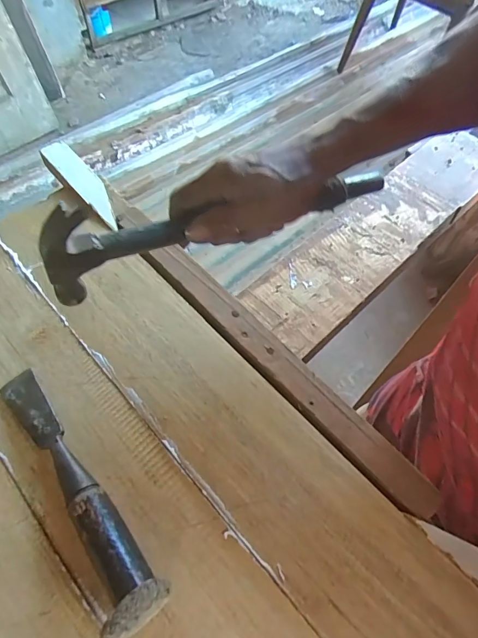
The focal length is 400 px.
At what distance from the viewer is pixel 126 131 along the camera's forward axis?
155.4cm

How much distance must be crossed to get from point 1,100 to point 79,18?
0.808 metres

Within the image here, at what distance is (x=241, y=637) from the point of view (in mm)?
287

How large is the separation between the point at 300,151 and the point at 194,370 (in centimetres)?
22.0

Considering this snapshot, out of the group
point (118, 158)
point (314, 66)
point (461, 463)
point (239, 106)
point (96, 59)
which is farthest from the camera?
point (96, 59)

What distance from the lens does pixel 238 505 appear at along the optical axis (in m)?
0.329

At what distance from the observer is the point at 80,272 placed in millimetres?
324

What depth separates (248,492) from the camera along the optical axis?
334 mm

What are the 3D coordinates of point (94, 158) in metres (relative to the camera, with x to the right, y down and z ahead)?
(-0.529, -0.589, 1.479)

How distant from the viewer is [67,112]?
2.074 metres

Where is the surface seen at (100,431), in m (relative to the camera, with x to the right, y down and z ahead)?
(-0.126, 0.102, 0.365)

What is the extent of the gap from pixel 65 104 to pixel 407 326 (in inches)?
78.49

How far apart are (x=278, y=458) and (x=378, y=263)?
27.8 centimetres

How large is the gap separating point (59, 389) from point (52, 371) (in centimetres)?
2.2

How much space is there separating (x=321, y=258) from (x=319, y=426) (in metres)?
0.221

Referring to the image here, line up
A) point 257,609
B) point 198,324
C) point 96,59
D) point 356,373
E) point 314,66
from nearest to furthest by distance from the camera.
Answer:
point 257,609 → point 198,324 → point 356,373 → point 314,66 → point 96,59

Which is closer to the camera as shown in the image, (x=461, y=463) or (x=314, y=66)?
(x=461, y=463)

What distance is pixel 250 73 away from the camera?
182.8cm

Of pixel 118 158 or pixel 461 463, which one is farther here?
pixel 118 158

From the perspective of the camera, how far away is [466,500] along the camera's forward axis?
334 millimetres

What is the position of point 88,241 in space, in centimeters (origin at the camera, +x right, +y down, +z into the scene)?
(-11.5, -5.9, 30.6)

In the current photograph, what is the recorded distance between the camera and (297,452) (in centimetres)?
35.0

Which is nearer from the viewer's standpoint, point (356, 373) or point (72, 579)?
point (72, 579)
